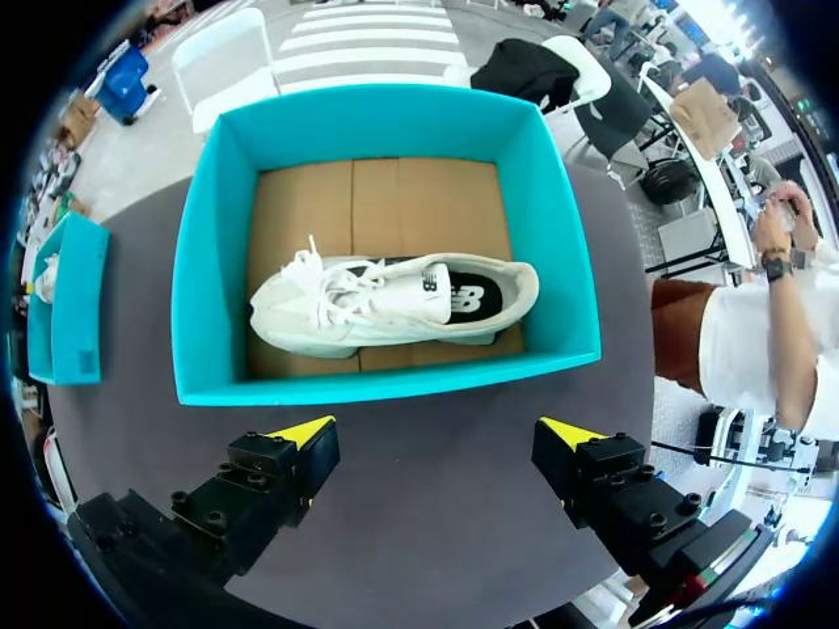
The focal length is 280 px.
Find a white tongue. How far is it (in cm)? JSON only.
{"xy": [421, 295], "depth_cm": 22.5}
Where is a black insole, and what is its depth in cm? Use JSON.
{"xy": [476, 295], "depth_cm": 27.6}
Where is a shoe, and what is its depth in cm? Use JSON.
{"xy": [328, 307], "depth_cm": 22.2}
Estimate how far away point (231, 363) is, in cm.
23.4
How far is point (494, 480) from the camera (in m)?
0.332
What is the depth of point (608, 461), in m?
0.061
